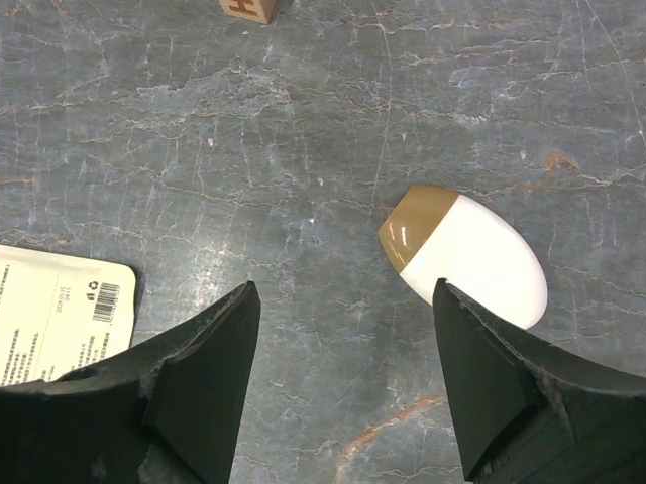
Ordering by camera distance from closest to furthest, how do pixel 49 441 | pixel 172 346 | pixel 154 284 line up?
pixel 49 441, pixel 172 346, pixel 154 284

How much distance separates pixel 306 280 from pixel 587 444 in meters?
0.210

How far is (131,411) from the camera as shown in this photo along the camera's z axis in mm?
65

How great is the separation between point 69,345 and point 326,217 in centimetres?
16.9

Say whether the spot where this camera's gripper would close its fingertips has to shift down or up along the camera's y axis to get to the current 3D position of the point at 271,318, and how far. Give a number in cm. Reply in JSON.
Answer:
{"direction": "down", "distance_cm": 2.7}

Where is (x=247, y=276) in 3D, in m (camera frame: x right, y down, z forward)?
(-0.044, 0.021, 0.262)

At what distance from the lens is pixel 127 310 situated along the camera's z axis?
26.4 centimetres

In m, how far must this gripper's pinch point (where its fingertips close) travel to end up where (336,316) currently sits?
0.108

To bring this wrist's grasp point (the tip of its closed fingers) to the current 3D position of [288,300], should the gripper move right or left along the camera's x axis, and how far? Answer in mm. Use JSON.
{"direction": "left", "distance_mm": 28}

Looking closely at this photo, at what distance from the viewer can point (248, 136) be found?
272mm

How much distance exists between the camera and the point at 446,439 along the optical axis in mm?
241

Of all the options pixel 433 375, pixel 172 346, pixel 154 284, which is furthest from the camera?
pixel 154 284

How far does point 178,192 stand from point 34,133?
10.1cm

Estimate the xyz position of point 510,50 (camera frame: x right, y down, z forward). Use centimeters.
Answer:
(11.7, -11.9, 26.3)

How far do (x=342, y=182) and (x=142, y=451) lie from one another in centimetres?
21.0

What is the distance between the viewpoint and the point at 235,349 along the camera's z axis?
0.119 metres

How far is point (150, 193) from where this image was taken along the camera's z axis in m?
0.273

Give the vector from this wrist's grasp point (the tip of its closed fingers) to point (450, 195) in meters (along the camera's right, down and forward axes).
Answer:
(0.063, -0.043, 0.088)

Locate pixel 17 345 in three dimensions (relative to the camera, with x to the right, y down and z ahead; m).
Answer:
(-0.179, 0.061, 0.265)

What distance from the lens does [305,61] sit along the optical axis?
274 millimetres

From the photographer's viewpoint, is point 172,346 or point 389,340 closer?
point 172,346

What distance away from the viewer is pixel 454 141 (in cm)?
26.0

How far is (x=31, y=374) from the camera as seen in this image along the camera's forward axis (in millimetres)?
263

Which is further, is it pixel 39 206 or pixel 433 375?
pixel 39 206

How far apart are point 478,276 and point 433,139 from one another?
0.089 meters

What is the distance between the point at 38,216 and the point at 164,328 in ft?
0.348

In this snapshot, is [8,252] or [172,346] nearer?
[172,346]
